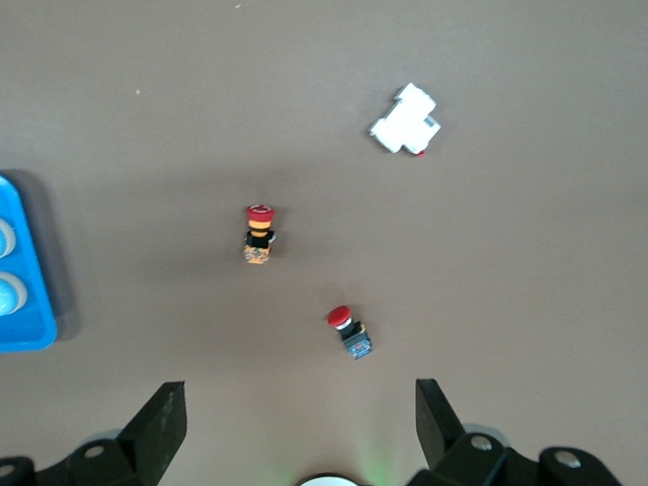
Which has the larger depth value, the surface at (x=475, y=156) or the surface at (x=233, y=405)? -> the surface at (x=233, y=405)
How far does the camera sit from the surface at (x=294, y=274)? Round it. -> about 23 in
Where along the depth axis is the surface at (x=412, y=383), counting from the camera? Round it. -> about 25 in
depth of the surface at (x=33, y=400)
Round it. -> about 25 in
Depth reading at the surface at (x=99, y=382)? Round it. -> about 25 in
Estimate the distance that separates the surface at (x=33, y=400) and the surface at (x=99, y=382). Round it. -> about 5 in
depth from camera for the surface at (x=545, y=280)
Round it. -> about 23 in
